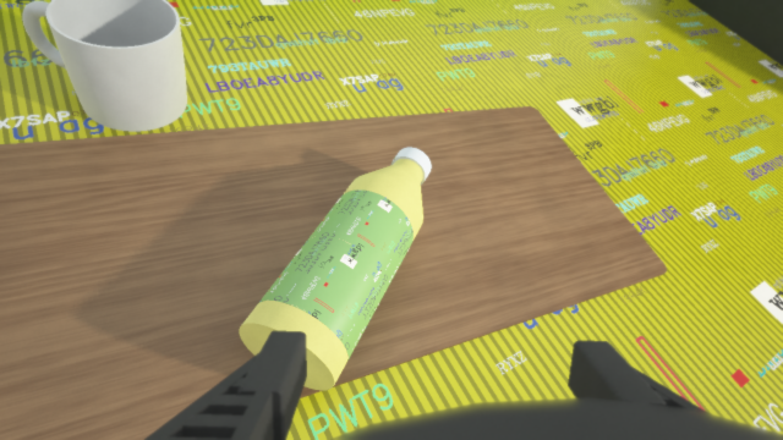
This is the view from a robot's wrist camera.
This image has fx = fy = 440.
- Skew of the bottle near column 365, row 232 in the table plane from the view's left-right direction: 65°
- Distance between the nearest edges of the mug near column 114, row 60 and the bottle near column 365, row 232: 161 mm
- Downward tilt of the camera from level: 50°
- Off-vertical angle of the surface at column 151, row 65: 0°
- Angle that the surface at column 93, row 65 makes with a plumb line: 0°
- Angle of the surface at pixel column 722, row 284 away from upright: 90°
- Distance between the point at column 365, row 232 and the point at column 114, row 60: 209 mm
